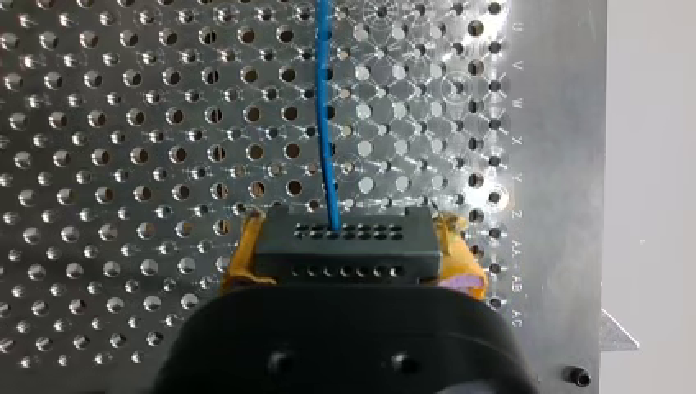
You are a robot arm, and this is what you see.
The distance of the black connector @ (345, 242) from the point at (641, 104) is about 258 millimetres.
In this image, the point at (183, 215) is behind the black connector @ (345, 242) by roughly 168 millimetres.
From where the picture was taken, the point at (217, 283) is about 286 millimetres away.
